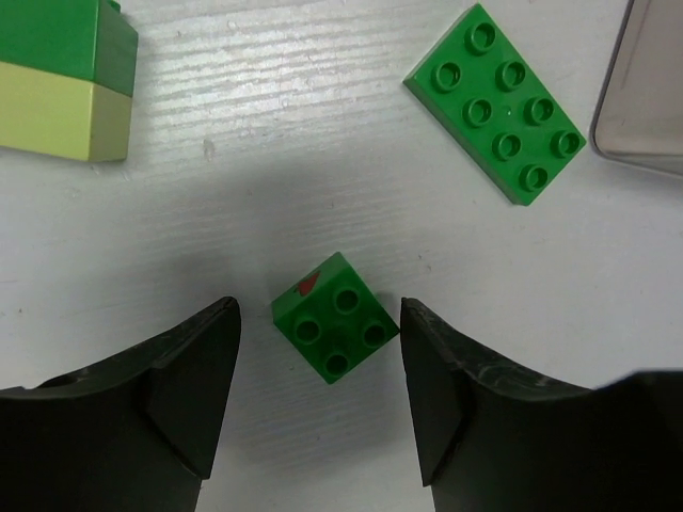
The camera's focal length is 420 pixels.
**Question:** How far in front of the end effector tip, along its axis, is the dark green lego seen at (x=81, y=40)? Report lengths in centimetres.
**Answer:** 1.9 cm

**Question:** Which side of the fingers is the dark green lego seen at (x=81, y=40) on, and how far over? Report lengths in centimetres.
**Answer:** 5.4 cm to the left

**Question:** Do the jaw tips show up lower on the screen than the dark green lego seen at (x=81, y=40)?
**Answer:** yes

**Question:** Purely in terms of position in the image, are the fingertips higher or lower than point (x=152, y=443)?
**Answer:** higher

